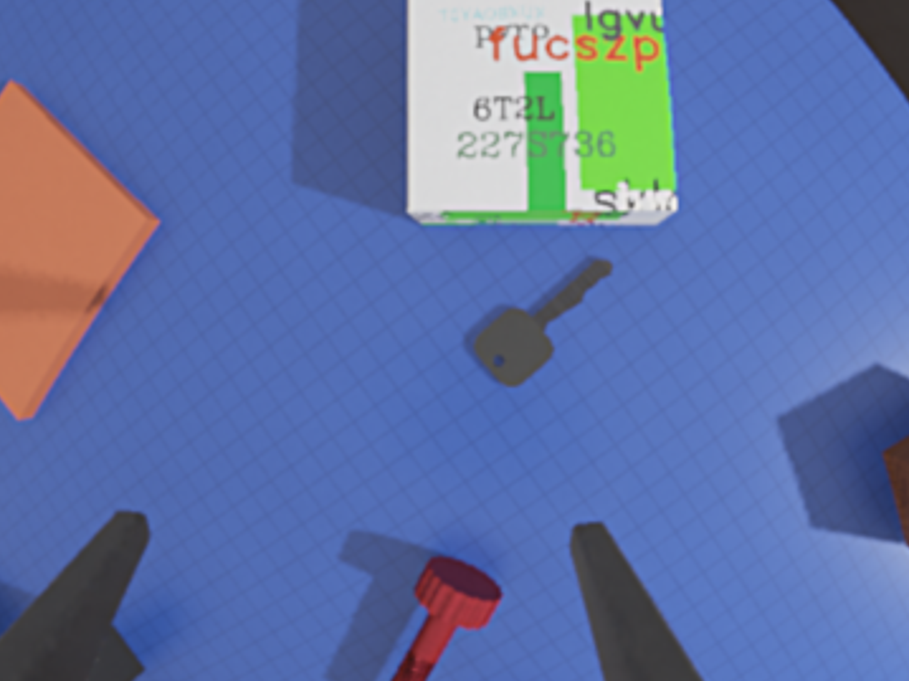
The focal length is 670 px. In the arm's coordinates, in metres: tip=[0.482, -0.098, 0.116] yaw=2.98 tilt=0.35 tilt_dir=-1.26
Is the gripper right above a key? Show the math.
Key: at (527, 332)
Going straight down, the gripper lands at: (439, 427)
Offset right in the picture ≈ 0.030 m
Offset up in the picture ≈ 0.033 m
Picture right, in the arm's axes = (cos(yaw), sin(yaw)) = (cos(2.98), sin(2.98)) = (-0.987, 0.161)
Picture up, in the arm's axes = (-sin(yaw), cos(yaw)) = (-0.161, -0.987)
Move = offset right × picture right + offset up × picture up = 0.030 × (-0.987, 0.161) + 0.033 × (-0.161, -0.987) = (-0.035, -0.028) m
Target = tip + move = (0.482, -0.098) + (-0.035, -0.028) = (0.447, -0.126) m
Distance to move = √((-0.035)² + (-0.028)²) = 0.045 m
Lined up (within 0.02 m)? 0.045 ≥ 0.02, so no
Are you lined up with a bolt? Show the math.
Bolt: at (449, 603)
Going straight down, the gripper lands at: (439, 427)
Offset right in the picture ≈ 0.008 m
Offset up in the picture ≈ -0.054 m
Picture right, in the arm's axes = (cos(yaw), sin(yaw)) = (cos(2.98), sin(2.98)) = (-0.987, 0.161)
Picture up, in the arm's axes = (-sin(yaw), cos(yaw)) = (-0.161, -0.987)
Move = offset right × picture right + offset up × picture up = 0.008 × (-0.987, 0.161) + (-0.054) × (-0.161, -0.987) = (0.001, 0.055) m
Target = tip + move = (0.482, -0.098) + (0.001, 0.055) = (0.483, -0.043) m
Distance to move = √(0.001² + 0.055²) = 0.055 m
Lined up (within 0.02 m)? 0.055 ≥ 0.02, so no
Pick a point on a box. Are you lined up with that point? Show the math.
Box: at (538, 107)
Going straight down, the gripper lands at: (439, 427)
Offset right in the picture ≈ 0.033 m
Offset up in the picture ≈ 0.102 m
Picture right, in the arm's axes = (cos(yaw), sin(yaw)) = (cos(2.98), sin(2.98)) = (-0.987, 0.161)
Picture up, in the arm's axes = (-sin(yaw), cos(yaw)) = (-0.161, -0.987)
Move = offset right × picture right + offset up × picture up = 0.033 × (-0.987, 0.161) + 0.102 × (-0.161, -0.987) = (-0.049, -0.095) m
Target = tip + move = (0.482, -0.098) + (-0.049, -0.095) = (0.433, -0.193) m
Distance to move = √((-0.049)² + (-0.095)²) = 0.107 m
Lined up (within 0.02 m)? 0.107 ≥ 0.02, so no
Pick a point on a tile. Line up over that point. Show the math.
Tile: at (26, 246)
Going straight down, the gripper lands at: (439, 427)
Offset right in the picture ≈ -0.174 m
Offset up in the picture ≈ 0.066 m
Picture right, in the arm's axes = (cos(yaw), sin(yaw)) = (cos(2.98), sin(2.98)) = (-0.987, 0.161)
Picture up, in the arm's axes = (-sin(yaw), cos(yaw)) = (-0.161, -0.987)
Move = offset right × picture right + offset up × picture up = -0.174 × (-0.987, 0.161) + 0.066 × (-0.161, -0.987) = (0.161, -0.093) m
Target = tip + move = (0.482, -0.098) + (0.161, -0.093) = (0.643, -0.191) m
Distance to move = √(0.161² + (-0.093)²) = 0.186 m
Lined up before the move (within 0.02 m)? 0.186 ≥ 0.02, so no
